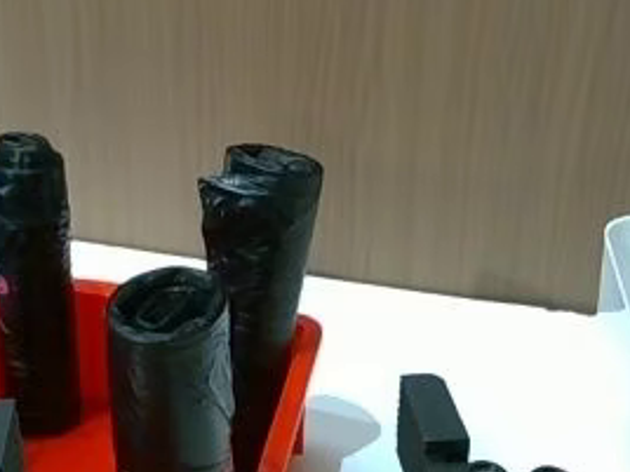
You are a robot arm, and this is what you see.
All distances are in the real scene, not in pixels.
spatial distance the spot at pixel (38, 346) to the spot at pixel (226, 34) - 24.1 centimeters.
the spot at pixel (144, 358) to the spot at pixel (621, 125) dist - 37.5 centimeters.
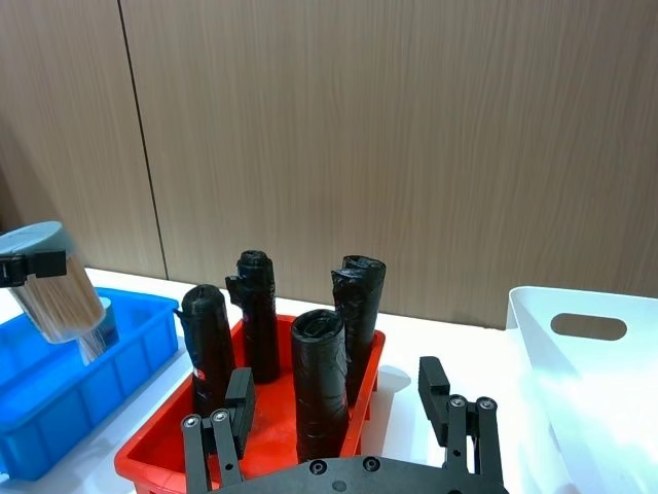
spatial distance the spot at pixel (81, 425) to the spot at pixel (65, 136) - 53.4 centimeters.
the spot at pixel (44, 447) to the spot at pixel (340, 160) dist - 46.6 centimeters.
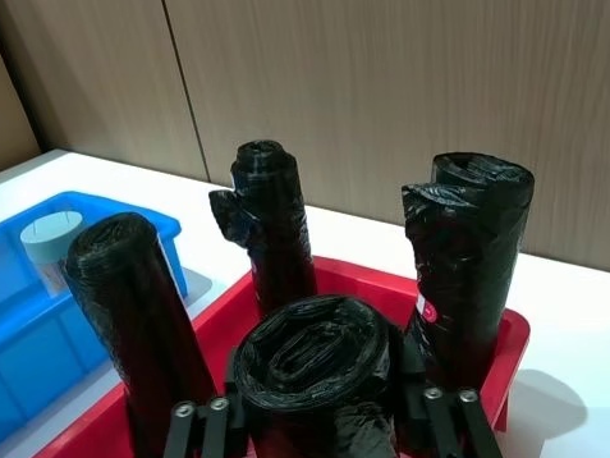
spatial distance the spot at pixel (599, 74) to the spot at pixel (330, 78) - 22.5 centimeters.
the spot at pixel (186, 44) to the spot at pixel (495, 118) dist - 35.1 centimeters.
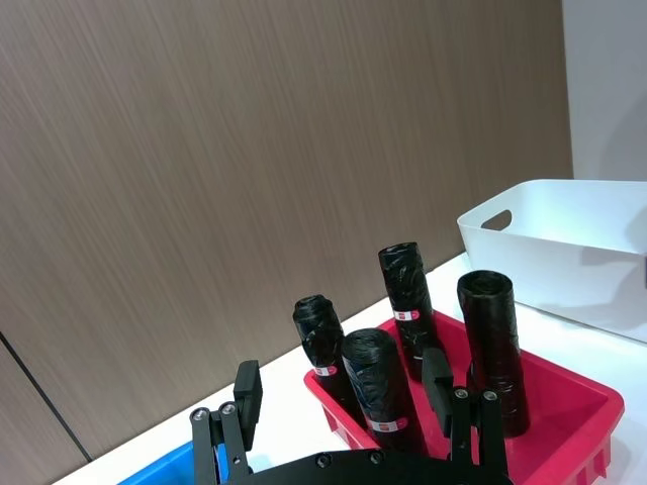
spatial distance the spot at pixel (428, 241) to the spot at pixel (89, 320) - 52.7 centimeters.
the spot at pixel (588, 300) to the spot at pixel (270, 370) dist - 42.4 centimeters.
